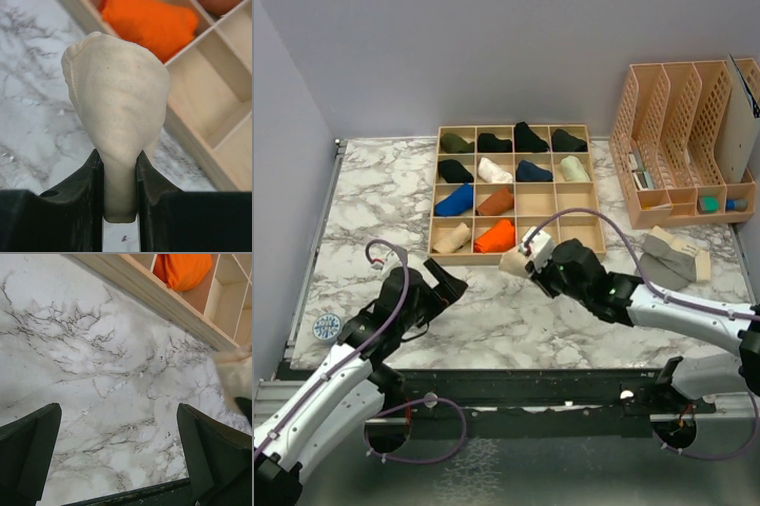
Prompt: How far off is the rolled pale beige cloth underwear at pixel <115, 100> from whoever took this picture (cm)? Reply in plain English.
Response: Roughly 10.6 cm.

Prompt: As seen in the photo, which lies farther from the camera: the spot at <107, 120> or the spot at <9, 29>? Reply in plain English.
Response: Looks like the spot at <9, 29>.

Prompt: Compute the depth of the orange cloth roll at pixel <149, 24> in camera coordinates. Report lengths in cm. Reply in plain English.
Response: Approximately 23.1 cm.

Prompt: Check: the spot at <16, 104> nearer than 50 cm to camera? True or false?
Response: true

